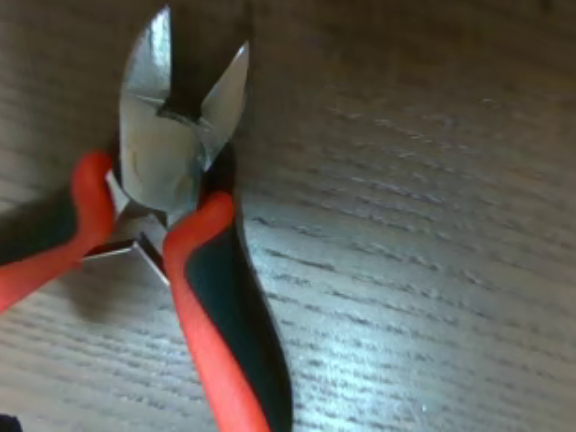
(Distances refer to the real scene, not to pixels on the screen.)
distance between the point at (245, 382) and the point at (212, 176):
0.04 m
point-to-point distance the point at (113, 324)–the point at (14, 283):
0.02 m
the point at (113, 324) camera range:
0.12 m
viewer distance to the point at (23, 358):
0.12 m
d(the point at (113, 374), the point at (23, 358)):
0.02 m
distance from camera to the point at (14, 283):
0.10 m
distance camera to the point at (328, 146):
0.10 m
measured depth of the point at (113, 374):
0.12 m
